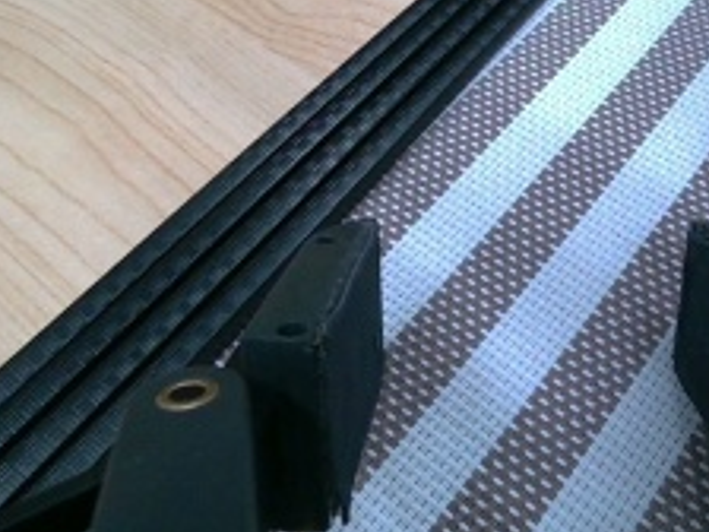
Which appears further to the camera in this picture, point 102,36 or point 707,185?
point 102,36

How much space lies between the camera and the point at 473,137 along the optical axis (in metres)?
0.129

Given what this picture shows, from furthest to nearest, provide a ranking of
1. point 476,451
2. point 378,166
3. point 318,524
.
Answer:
point 378,166
point 476,451
point 318,524

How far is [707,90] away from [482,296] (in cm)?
6.4

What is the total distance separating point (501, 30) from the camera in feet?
0.462

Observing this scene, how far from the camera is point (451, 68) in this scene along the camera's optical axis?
0.445ft

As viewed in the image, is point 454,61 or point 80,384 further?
point 454,61

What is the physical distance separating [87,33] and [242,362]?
11.4cm

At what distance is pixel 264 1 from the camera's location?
15.5 cm

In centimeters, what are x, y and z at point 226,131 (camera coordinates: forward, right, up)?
(13.8, -2.4, 2.6)

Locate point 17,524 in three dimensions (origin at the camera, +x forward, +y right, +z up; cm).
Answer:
(7.0, -3.0, -2.4)

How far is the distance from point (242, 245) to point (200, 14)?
6.4 cm

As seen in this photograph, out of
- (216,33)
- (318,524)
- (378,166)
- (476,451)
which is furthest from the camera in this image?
(216,33)

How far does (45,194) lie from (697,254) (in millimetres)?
114

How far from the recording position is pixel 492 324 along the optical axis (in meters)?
0.110

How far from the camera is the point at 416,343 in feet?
0.363

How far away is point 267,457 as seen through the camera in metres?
0.073

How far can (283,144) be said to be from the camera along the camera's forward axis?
0.131m

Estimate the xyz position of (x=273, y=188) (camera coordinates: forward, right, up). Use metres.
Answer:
(0.126, -0.014, 0.014)

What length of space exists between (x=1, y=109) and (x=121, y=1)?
35 mm

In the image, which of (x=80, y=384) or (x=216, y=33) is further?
(x=216, y=33)

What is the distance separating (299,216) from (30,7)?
3.48 inches

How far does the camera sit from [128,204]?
13.3cm
